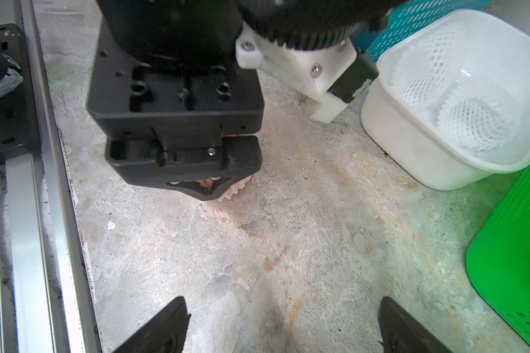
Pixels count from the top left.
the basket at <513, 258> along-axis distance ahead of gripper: 5 cm
